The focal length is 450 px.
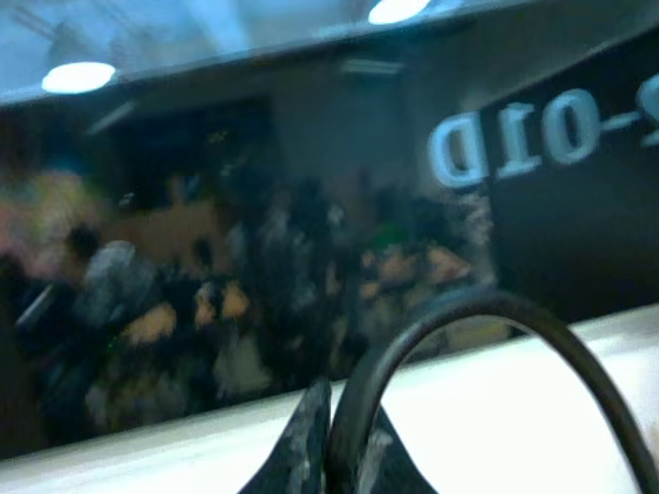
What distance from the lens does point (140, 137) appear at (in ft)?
1.87

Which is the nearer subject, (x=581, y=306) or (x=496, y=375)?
(x=496, y=375)

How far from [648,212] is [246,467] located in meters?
0.64

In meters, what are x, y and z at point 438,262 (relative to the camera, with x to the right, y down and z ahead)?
(0.148, 0.021, 0.600)

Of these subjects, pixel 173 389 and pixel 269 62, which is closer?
pixel 269 62

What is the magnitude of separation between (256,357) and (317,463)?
0.57 metres

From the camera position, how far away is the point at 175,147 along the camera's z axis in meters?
0.57

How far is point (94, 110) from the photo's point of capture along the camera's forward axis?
0.57m

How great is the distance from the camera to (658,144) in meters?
0.59

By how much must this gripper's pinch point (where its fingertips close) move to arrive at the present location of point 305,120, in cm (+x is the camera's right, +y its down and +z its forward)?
(-3.3, -19.7, 47.8)

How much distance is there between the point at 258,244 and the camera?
1.936 feet

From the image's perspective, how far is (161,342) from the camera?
0.60 meters

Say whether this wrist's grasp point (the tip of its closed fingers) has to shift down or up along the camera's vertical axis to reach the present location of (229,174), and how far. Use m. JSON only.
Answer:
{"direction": "up", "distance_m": 0.127}

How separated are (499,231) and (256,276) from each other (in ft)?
1.09

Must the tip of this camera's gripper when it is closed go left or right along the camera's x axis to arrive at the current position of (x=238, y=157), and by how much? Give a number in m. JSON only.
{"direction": "left", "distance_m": 0.120}

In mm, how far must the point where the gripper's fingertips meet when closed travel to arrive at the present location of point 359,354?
531

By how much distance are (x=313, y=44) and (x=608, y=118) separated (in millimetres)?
405

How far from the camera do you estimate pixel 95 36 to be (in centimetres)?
55.4

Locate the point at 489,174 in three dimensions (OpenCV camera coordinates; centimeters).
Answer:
(21.4, -9.6, 58.8)

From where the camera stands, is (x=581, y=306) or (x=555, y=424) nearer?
(x=555, y=424)

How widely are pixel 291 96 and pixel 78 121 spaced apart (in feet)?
0.88

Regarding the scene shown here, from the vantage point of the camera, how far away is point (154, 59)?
1.836 feet

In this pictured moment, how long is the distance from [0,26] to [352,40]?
42.7 centimetres

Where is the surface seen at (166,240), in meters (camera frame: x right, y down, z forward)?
(-0.211, -0.008, 0.587)

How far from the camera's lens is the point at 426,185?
0.59m
